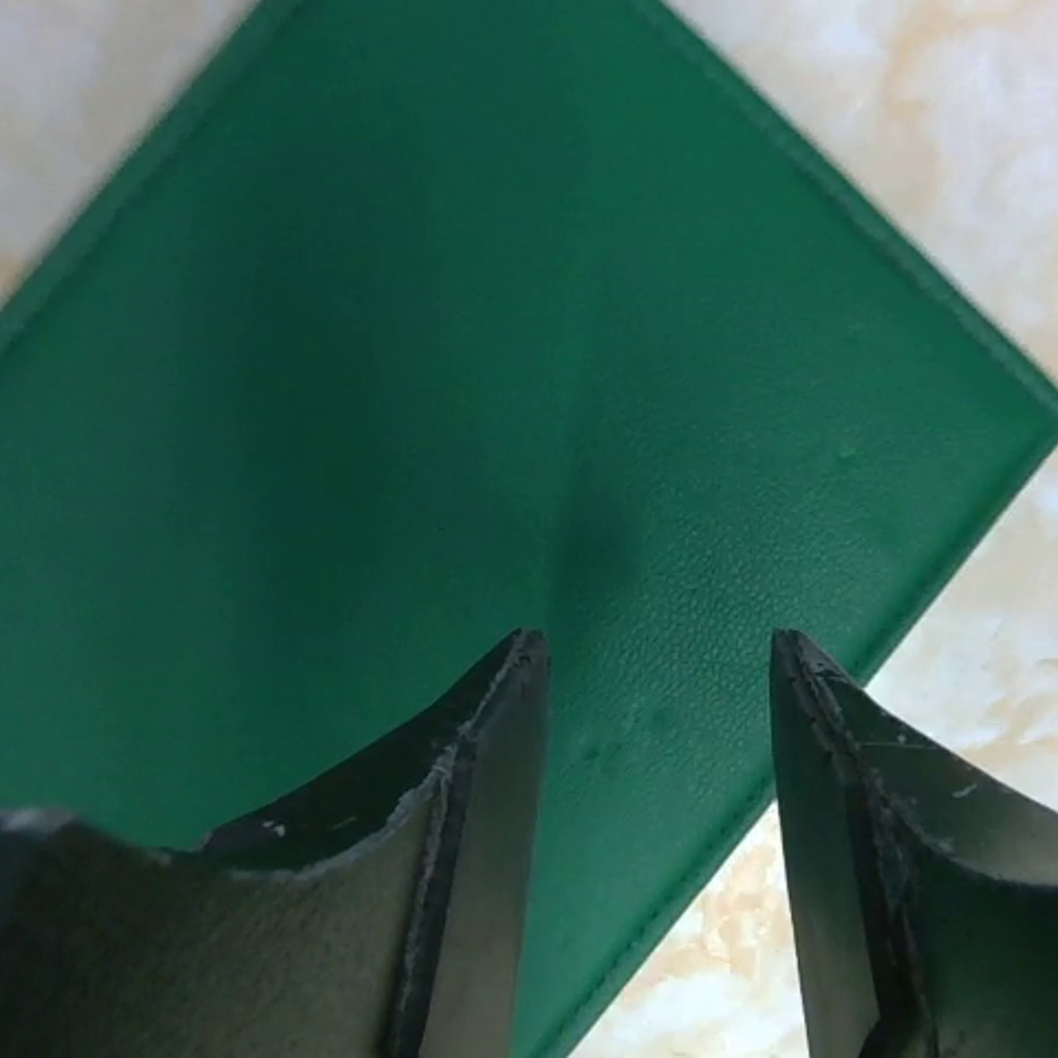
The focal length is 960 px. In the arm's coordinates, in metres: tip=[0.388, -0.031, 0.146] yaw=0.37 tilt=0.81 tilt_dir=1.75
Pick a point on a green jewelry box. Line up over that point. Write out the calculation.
Green jewelry box: pixel (474, 353)
Where the gripper would land: (619, 612)
Error right in the picture ≈ -0.028 m
Error up in the picture ≈ 0.050 m
Picture right, in the arm's axes = (cos(yaw), sin(yaw)) = (cos(0.37), sin(0.37)) = (0.932, 0.362)
Picture up, in the arm's axes = (-sin(yaw), cos(yaw)) = (-0.362, 0.932)
Move = error right × picture right + error up × picture up = -0.028 × (0.932, 0.362) + 0.050 × (-0.362, 0.932) = (-0.044, 0.036) m
Goal = tip + move = (0.388, -0.031) + (-0.044, 0.036) = (0.344, 0.005) m
Distance to move = √((-0.044)² + 0.036²) = 0.057 m
Lined up before the move (within 0.02 m)? 0.057 ≥ 0.02, so no
